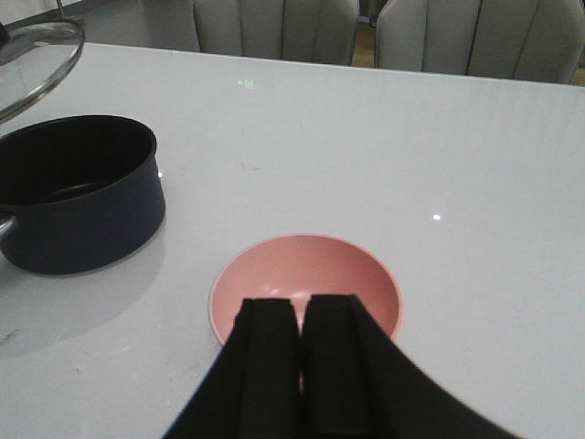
- Depth to the spot at pixel (503, 189), please. Measure in centimetres. No need to be exact.
- 51 centimetres
- Depth to the spot at pixel (116, 346), please. Measure in centimetres. No need to be exact.
- 35 centimetres
- Depth to the spot at pixel (296, 373), please. Measure in centimetres. No need to be exact.
- 8 centimetres
- Depth to the spot at pixel (449, 25), please. Measure in centimetres. No need to be exact.
- 114 centimetres
- Depth to the spot at pixel (55, 373), please. Measure in centimetres. No need to be exact.
- 33 centimetres
- Depth to the spot at pixel (317, 302), please. Measure in centimetres. No need to be exact.
- 11 centimetres
- How far does the spot at pixel (87, 243) lie from the point of view of this shot (centimetres)? No need to be exact.
- 39 centimetres
